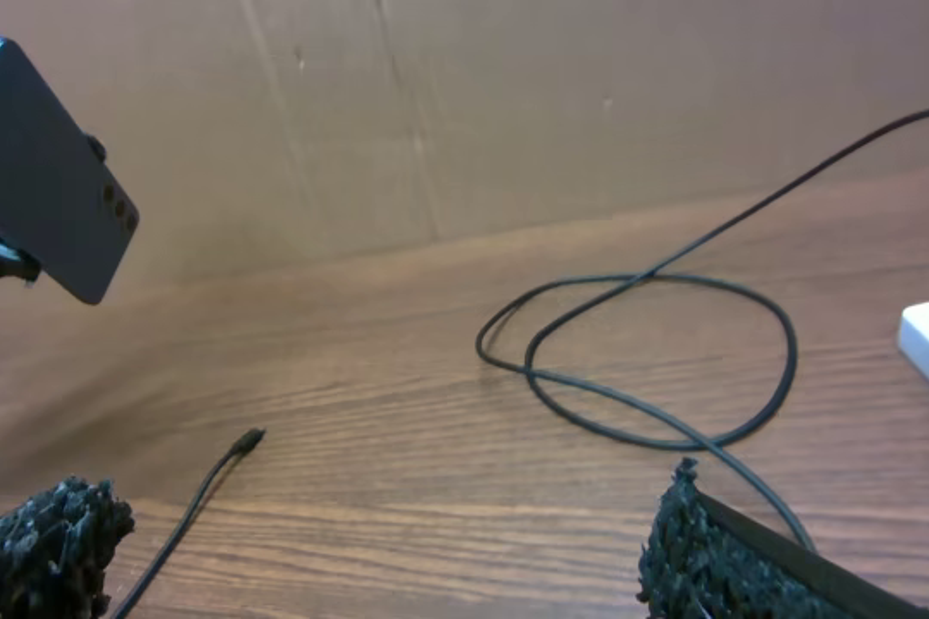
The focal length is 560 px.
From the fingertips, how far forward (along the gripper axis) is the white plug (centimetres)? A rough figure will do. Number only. 20
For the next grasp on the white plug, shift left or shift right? right
